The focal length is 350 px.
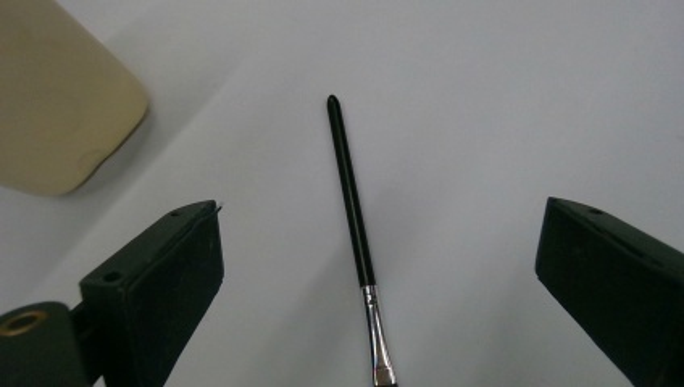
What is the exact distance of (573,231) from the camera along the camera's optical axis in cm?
8.3

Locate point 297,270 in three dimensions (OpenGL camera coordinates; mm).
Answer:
(-21, -36, -167)

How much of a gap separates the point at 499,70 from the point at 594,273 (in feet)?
0.475

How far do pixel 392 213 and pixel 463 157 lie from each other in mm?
46

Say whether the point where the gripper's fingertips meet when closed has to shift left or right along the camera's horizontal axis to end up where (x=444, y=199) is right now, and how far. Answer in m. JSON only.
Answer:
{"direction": "right", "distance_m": 0.040}

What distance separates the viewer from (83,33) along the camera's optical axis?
0.525 feet

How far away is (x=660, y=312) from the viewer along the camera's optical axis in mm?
62

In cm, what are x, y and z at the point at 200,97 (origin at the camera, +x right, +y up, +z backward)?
(-8.4, 5.7, -20.6)

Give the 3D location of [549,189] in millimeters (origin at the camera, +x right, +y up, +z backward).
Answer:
(99, 2, -166)

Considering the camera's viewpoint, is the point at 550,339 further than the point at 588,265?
Yes

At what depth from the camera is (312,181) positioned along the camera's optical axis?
0.181 metres

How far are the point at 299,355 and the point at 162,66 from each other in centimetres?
18.8

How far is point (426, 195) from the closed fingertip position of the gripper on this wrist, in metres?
0.067

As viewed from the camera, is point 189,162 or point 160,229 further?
point 189,162

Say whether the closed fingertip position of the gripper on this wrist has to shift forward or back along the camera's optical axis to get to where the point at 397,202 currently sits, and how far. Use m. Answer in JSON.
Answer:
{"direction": "forward", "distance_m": 0.059}

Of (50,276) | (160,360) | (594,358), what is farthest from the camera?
(50,276)

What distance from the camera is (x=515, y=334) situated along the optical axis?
5.83 inches

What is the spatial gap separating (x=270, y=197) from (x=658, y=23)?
0.750 feet

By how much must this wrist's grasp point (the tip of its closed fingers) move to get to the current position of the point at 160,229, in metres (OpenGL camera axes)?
(-0.049, 0.000, 0.037)

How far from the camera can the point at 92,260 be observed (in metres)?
0.180

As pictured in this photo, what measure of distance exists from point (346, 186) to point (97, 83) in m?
0.131

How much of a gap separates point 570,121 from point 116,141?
0.242 m

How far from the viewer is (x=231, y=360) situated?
6.20 inches

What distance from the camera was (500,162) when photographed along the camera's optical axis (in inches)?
6.82

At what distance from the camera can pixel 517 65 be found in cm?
19.0

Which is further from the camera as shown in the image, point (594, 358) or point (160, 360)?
point (594, 358)

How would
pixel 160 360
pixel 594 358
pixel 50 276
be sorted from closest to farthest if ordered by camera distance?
pixel 160 360 < pixel 594 358 < pixel 50 276
